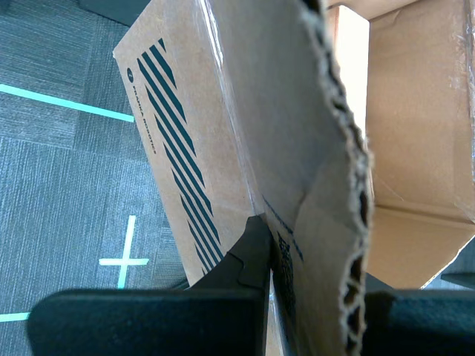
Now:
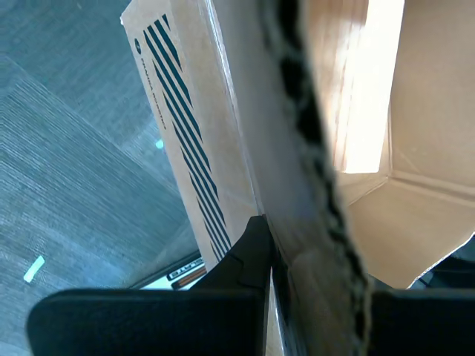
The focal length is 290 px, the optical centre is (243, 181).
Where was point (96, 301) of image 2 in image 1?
on the gripper
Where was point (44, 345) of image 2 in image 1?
on the gripper
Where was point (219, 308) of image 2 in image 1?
on the gripper
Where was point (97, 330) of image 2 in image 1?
on the gripper
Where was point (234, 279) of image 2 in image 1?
on the gripper
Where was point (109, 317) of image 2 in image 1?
on the gripper
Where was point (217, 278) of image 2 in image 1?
on the gripper
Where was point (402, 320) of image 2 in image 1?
on the gripper
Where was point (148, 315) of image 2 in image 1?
on the gripper
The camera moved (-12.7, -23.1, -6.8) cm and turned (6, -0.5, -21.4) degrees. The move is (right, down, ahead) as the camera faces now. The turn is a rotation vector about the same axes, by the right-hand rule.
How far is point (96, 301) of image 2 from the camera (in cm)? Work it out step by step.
In image 1: it moves with the camera, so can't triangulate
Depth ≈ 3.2 cm
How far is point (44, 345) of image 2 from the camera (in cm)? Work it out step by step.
In image 1: it moves with the camera, so can't triangulate
Depth ≈ 3.4 cm
